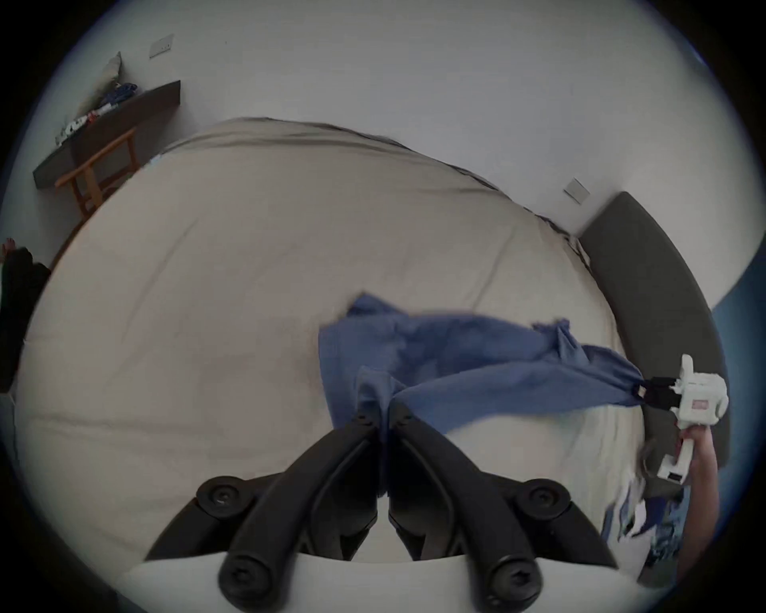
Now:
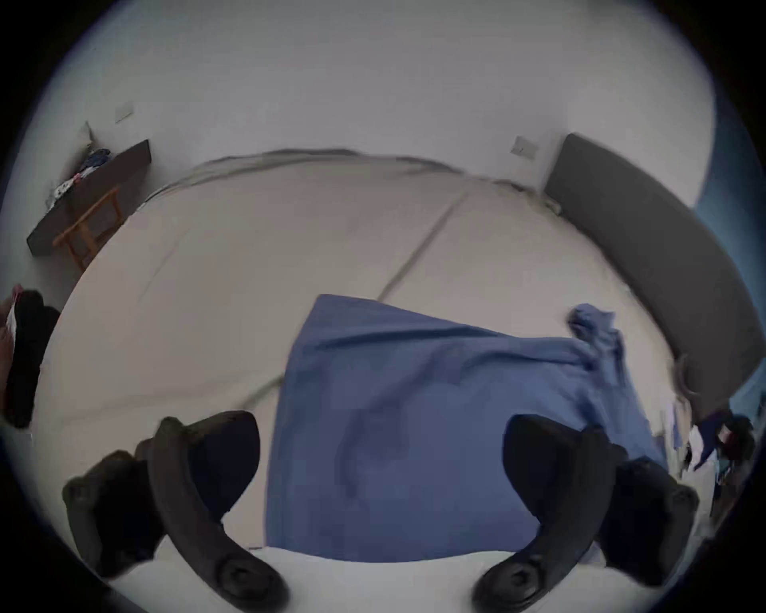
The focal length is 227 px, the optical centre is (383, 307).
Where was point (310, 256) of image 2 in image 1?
[353, 292]
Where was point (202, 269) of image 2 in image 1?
[224, 278]
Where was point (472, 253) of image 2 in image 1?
[510, 316]
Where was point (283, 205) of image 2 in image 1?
[325, 204]
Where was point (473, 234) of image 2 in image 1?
[513, 289]
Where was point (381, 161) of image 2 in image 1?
[432, 166]
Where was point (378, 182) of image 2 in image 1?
[429, 197]
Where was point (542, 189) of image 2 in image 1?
[578, 236]
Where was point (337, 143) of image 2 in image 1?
[390, 133]
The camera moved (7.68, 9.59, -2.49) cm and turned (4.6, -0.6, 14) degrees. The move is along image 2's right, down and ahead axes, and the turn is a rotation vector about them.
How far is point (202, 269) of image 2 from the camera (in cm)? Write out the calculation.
In image 1: (224, 278)
Lens distortion: too large to triangulate
Depth ≈ 29.2 cm
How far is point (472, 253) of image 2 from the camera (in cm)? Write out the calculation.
In image 1: (510, 316)
Lens distortion: too large to triangulate
Depth ≈ 42.8 cm
